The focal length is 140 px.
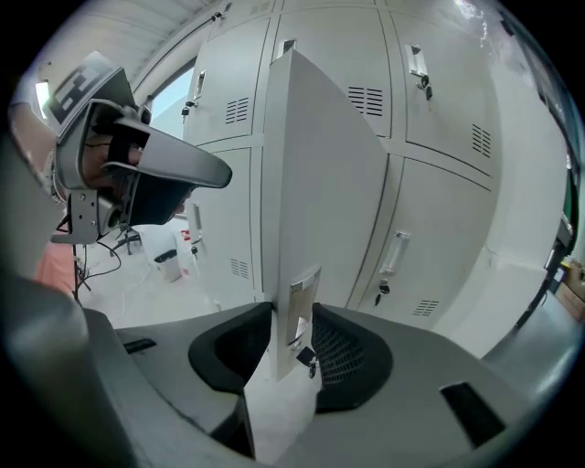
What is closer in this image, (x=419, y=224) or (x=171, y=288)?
(x=419, y=224)

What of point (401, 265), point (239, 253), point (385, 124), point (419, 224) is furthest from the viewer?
point (239, 253)

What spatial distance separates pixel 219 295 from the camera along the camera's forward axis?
54.3 cm

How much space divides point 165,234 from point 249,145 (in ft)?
4.547

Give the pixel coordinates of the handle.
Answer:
(305, 298)

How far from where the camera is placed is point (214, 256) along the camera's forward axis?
452 millimetres

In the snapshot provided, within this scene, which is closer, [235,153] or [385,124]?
[385,124]

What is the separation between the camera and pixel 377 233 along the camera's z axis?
0.857 feet

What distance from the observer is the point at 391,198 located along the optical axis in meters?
0.231

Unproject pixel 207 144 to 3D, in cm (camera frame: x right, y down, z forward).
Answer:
(-24.1, -24.7, 31.3)

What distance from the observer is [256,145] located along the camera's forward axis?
27.6 cm

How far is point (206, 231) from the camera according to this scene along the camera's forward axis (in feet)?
1.388

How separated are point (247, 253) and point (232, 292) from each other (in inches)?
9.04

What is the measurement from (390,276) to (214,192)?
0.513 metres

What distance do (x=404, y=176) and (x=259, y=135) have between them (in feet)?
1.025

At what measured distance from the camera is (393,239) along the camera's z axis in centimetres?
25.3

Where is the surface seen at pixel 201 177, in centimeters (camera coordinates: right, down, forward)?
(-7.6, -4.6, 9.8)

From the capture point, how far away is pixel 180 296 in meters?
0.802
